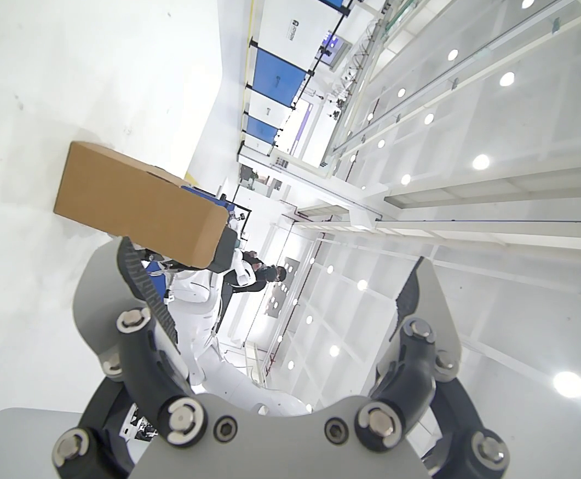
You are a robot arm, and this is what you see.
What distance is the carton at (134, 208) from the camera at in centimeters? 29 centimetres
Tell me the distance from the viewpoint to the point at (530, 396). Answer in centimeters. 560 centimetres
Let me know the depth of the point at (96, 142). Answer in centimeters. 30 centimetres
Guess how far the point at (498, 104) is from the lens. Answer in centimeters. 701 centimetres
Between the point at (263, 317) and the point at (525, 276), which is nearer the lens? the point at (525, 276)
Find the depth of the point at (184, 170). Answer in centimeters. 72 centimetres
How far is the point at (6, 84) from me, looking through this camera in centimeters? 16 centimetres
